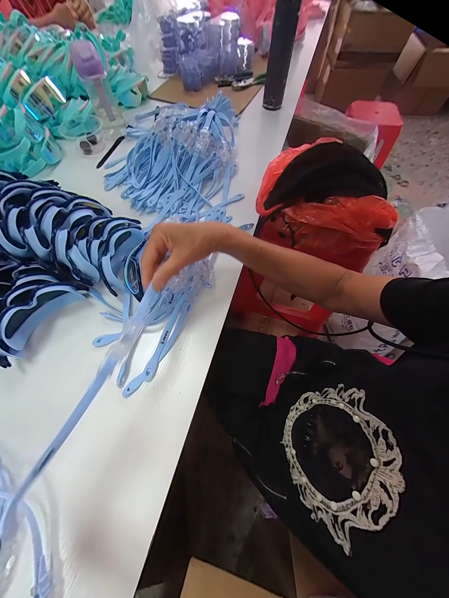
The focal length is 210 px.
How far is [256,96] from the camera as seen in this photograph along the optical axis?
2.345 ft

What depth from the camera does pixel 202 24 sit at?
74.1 cm

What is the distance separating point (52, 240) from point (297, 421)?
1.811ft

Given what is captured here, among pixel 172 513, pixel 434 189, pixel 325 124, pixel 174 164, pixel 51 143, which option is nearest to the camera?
pixel 174 164

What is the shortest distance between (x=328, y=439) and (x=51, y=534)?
0.385 meters

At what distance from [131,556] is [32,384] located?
0.931 feet

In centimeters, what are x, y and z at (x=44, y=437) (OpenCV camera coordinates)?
(-26.3, 20.3, 30.6)

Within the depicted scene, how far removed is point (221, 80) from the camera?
787mm

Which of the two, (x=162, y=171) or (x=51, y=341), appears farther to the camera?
(x=162, y=171)

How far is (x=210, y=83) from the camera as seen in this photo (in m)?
0.771

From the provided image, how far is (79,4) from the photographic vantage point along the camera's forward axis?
1.014m

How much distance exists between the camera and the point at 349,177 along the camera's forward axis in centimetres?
37.9

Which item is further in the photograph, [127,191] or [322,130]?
[322,130]

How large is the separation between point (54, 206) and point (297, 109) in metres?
1.354

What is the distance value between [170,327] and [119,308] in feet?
0.360

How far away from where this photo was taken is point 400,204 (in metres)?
1.604

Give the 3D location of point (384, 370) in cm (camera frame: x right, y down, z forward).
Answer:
(30.9, 13.7, 40.3)

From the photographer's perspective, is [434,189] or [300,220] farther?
[434,189]

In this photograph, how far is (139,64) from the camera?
0.886 m

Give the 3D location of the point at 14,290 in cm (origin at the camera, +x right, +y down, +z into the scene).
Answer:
(-35.1, -1.4, 34.9)

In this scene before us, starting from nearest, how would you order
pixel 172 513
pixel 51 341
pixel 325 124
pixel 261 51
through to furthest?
pixel 51 341 < pixel 172 513 < pixel 261 51 < pixel 325 124

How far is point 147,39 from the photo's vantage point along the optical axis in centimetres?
79.7

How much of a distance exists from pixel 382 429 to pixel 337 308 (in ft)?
0.701
